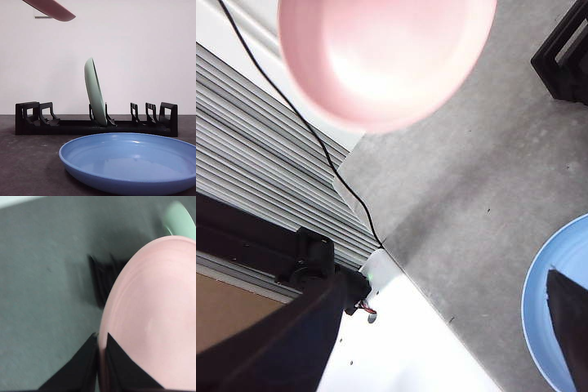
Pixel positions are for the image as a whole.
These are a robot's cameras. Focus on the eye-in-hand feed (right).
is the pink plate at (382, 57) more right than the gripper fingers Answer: no
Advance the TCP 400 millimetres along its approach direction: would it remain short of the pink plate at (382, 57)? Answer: no
